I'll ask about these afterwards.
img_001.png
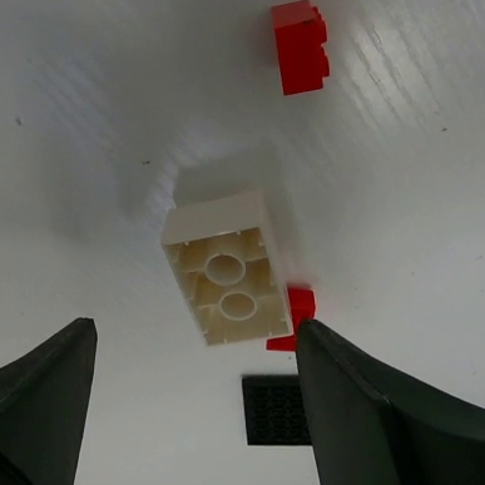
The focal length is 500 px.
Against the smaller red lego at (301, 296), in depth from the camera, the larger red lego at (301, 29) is closer.
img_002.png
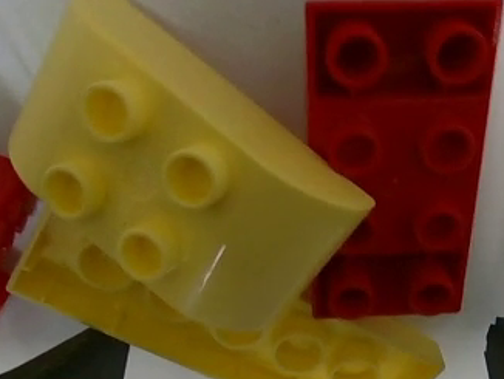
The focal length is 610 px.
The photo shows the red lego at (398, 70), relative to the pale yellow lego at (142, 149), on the right.
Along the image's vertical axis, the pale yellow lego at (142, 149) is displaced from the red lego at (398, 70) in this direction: down.
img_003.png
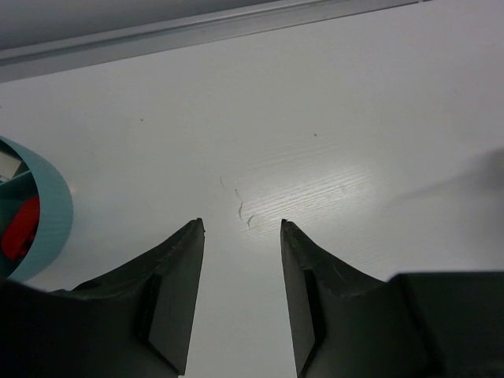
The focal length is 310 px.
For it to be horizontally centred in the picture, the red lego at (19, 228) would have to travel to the right.
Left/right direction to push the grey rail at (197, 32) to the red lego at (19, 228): left.
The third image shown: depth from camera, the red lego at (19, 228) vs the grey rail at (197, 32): closer
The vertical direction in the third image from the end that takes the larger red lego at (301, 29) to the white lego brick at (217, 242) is down.
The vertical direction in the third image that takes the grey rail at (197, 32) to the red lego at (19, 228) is down.
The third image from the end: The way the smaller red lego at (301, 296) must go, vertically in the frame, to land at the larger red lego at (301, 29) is up.
